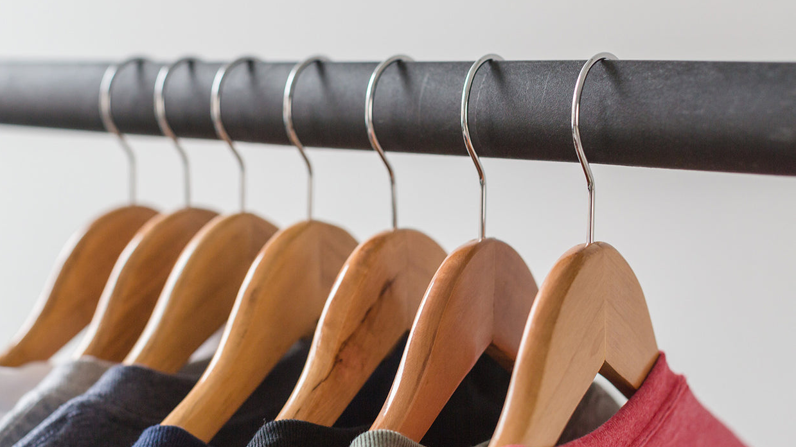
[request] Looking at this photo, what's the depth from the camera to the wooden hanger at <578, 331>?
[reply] About 51.1 cm.
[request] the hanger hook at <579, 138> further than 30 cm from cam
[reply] Yes.
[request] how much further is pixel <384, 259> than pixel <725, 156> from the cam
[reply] About 12.8 cm.
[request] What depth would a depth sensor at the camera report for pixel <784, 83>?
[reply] About 45.0 cm.
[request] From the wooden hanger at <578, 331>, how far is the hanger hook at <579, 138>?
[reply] About 8.4 cm.
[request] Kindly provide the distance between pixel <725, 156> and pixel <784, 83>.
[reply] About 3.6 cm.
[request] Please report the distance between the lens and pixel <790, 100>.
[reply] About 44.8 cm.
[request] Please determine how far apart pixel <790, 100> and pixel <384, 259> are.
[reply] About 21.9 cm.
